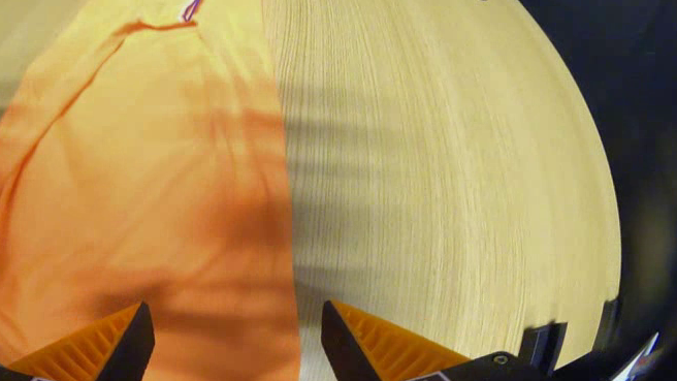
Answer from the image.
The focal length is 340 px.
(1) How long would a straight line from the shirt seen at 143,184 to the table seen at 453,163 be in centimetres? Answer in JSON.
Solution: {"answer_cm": 23.6}
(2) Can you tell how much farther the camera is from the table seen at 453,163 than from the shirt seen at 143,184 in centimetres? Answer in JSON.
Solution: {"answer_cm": 8.0}
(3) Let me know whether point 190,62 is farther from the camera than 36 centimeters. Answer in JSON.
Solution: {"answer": false}
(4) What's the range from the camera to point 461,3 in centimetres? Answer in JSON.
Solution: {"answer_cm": 42.2}
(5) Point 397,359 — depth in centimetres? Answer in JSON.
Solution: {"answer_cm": 10.4}
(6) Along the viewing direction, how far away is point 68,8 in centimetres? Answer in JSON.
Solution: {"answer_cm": 24.3}
